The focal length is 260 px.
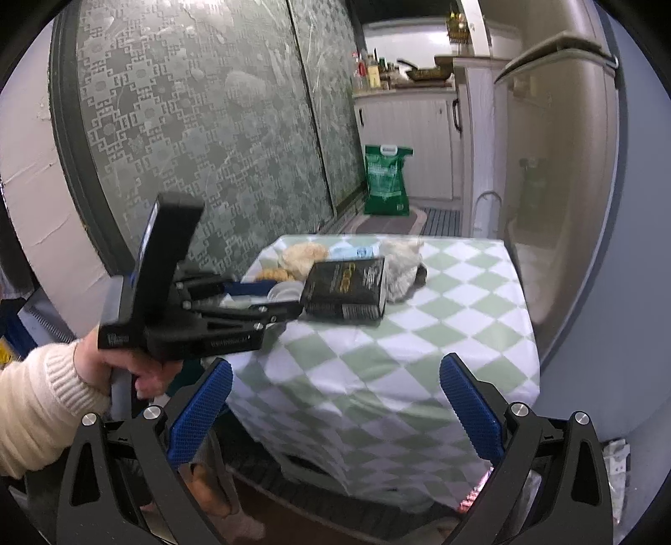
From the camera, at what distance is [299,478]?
382 millimetres

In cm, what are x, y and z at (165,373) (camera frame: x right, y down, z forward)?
(-12.6, 6.8, 15.3)

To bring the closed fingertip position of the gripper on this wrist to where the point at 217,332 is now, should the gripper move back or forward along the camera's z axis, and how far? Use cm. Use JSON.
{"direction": "forward", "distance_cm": 2.5}

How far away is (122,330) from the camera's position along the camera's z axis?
0.120 m

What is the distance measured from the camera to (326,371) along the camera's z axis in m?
0.191

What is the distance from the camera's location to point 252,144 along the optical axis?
2.293ft

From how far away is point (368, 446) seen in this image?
0.606 ft

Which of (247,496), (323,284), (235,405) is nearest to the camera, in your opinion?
(323,284)

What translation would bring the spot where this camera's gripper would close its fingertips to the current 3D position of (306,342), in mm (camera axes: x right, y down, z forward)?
(-25, 13, 79)

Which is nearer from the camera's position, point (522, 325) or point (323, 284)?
point (522, 325)

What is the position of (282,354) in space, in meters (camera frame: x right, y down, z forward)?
(-0.045, 0.060, 0.210)

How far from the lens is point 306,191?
3.305 ft

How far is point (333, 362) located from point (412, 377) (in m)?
0.061

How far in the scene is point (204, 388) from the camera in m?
0.083

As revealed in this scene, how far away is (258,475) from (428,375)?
1.837 ft

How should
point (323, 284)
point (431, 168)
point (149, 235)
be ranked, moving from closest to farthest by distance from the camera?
point (149, 235) < point (323, 284) < point (431, 168)

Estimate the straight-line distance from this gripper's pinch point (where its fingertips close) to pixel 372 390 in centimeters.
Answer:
6.9

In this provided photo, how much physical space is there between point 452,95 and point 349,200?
854 millimetres

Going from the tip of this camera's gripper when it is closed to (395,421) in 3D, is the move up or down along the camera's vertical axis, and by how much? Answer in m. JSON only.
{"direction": "down", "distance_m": 0.066}

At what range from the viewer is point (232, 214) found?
69.3 cm

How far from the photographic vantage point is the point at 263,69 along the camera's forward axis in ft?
2.082

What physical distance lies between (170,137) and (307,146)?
2.037 ft

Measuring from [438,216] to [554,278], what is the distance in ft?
4.383

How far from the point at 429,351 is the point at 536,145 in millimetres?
205

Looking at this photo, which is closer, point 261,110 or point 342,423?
point 342,423

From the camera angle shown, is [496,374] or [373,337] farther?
[373,337]

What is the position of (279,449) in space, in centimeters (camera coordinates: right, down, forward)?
(-7.6, 22.8, 29.4)
